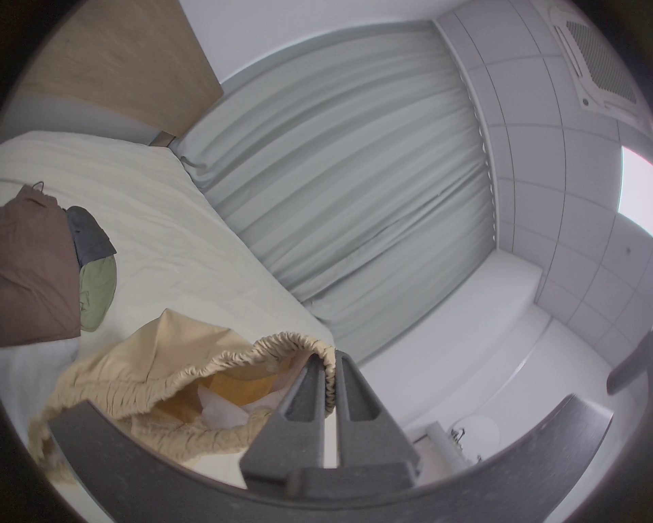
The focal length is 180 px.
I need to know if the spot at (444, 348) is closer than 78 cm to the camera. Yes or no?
no
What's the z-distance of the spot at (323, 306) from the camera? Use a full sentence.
The distance between the lens and the spot at (323, 306) is 151 cm.
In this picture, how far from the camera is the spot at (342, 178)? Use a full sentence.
In this image, the depth of the spot at (342, 178) is roughly 114 cm.
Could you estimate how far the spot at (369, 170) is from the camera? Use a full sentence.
The depth of the spot at (369, 170) is 116 cm.
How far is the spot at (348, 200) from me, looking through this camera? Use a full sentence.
The spot at (348, 200) lies at roughly 122 cm from the camera.
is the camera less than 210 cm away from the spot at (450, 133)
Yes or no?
yes
